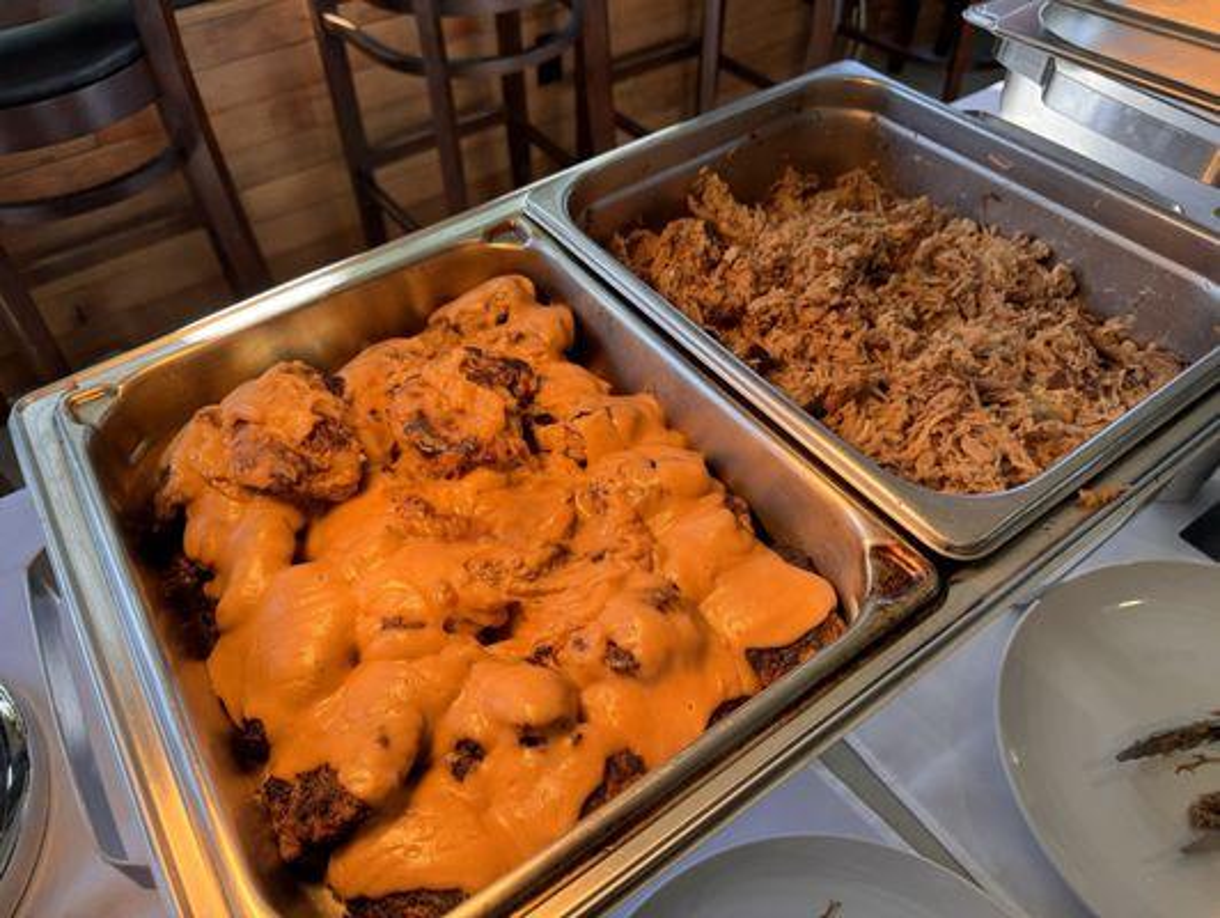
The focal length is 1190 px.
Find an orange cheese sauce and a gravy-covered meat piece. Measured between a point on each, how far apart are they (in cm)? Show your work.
Orange cheese sauce: pixel (473, 586), depth ≈ 55.4 cm
Gravy-covered meat piece: pixel (269, 441), depth ≈ 59.0 cm
Gap across the image ≈ 12.6 cm
Depth gap = 59.0 - 55.4 = 3.6 cm
Straight-line distance = sqrt(gap across the image^2 + depth gap^2) = sqrt(12.6^2 + 3.6^2) = 13.1 cm
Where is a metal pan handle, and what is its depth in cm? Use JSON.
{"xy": [76, 721], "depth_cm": 57.7}
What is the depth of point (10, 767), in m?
0.592
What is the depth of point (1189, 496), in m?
0.711
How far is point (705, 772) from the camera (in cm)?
49.2
